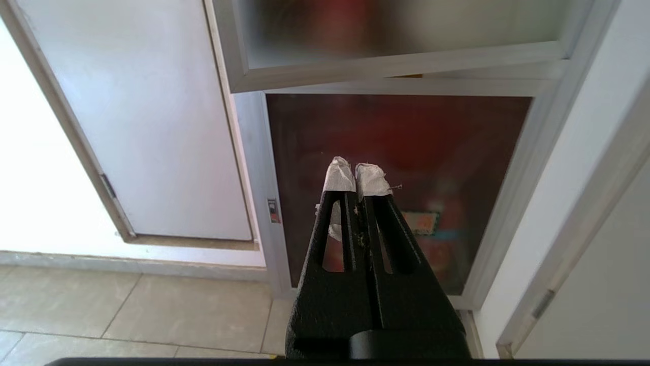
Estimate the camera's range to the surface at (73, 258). 144.1 cm
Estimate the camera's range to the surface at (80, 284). 140.7 cm
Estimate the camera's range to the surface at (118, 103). 100.2 cm
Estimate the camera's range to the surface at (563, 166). 68.0 cm
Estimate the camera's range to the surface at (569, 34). 57.4 cm
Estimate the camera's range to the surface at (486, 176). 77.8 cm
